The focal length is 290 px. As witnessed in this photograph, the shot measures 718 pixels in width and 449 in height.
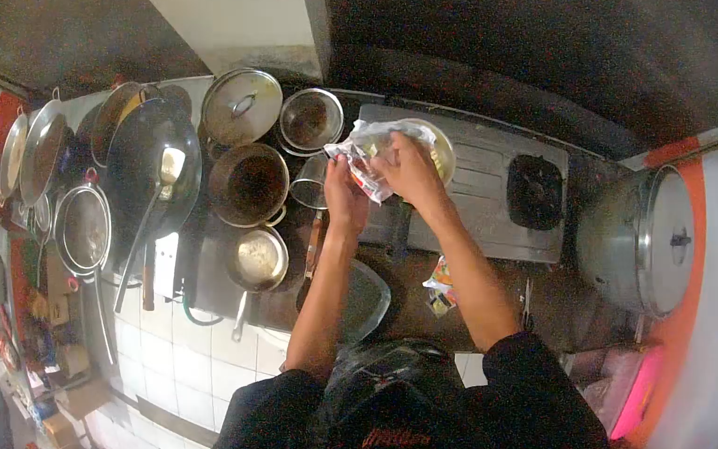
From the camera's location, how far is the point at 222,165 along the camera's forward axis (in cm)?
79.3

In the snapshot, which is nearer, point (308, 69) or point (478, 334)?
point (478, 334)

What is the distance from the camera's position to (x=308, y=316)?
0.429m

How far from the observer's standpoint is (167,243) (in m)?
0.775

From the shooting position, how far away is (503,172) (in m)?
0.758

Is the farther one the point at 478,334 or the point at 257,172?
the point at 257,172

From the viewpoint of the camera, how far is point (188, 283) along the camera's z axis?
2.741ft

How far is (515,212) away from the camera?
765mm

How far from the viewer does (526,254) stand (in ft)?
2.545

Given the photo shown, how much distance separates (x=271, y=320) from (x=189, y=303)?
307 millimetres

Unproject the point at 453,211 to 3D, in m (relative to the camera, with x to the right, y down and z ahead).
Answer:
(0.140, -0.018, 0.411)

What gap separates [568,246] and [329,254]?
0.834 meters

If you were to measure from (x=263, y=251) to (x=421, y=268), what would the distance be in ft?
1.553

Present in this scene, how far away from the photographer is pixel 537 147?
29.43 inches

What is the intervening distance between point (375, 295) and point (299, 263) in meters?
0.239

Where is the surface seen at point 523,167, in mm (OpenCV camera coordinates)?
(495, -167, 756)

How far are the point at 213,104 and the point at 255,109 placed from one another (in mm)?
146

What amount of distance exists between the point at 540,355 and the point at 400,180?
970 mm

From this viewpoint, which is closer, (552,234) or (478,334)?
(478,334)

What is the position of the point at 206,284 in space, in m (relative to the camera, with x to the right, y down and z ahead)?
(-0.495, 0.198, 0.834)

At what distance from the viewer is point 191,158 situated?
0.703 m
